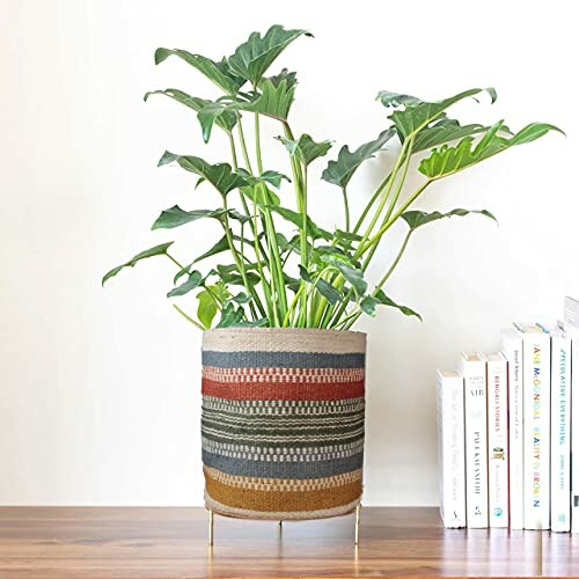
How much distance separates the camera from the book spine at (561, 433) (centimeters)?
About 176.8 cm.
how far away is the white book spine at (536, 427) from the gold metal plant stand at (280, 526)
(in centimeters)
Close to 33.1 cm.
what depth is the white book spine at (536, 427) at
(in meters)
1.772 m from the camera.
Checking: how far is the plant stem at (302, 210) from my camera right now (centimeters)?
Approximately 172.6 cm.
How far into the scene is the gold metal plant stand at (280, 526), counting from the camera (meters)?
I'd estimate 1.799 m.
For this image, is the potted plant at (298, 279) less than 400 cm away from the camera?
yes
